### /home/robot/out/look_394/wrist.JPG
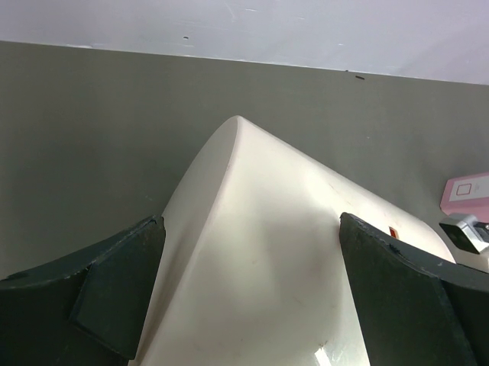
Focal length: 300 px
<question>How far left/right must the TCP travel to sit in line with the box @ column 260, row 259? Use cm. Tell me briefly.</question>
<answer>0.4 centimetres to the right to line up with the box @ column 260, row 259.</answer>
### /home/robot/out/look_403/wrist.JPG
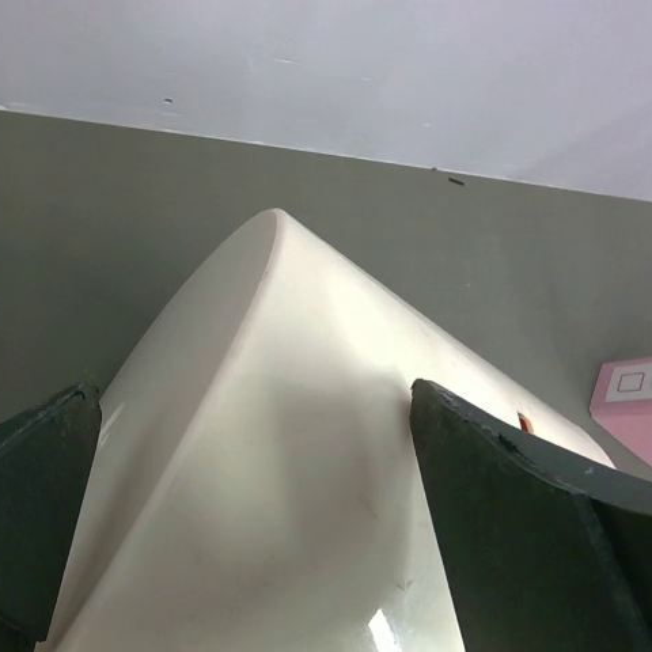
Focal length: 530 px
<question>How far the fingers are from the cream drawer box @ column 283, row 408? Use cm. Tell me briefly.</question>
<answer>The gap is 2.1 centimetres.</answer>
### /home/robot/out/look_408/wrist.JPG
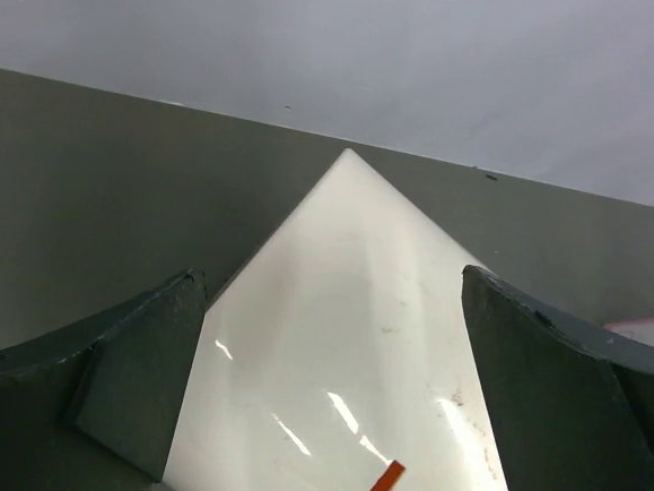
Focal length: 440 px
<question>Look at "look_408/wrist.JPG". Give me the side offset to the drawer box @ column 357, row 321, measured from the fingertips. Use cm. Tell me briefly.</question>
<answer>1.2 centimetres to the right, roughly.</answer>
